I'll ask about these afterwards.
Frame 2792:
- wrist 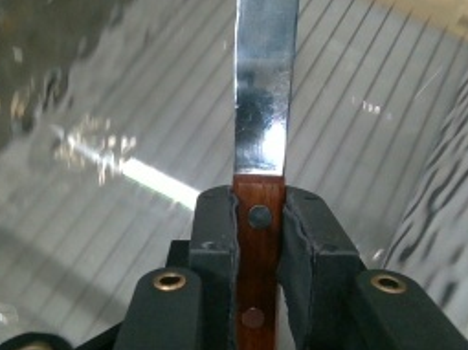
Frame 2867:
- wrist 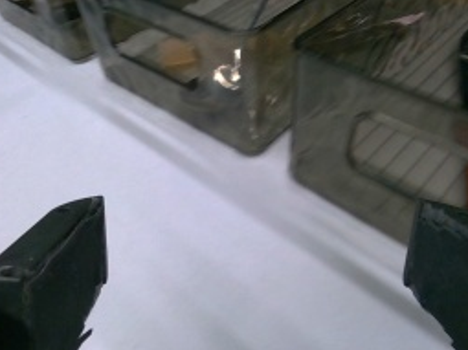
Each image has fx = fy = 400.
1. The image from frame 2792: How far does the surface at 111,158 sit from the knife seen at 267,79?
around 0.113 m
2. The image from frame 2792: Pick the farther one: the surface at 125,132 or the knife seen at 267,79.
the surface at 125,132
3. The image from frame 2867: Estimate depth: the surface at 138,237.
around 0.197 m
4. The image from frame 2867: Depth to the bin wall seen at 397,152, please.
around 0.224 m
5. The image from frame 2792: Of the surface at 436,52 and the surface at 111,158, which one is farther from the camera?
the surface at 436,52
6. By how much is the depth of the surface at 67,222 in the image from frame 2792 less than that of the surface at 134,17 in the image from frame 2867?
0.056 m
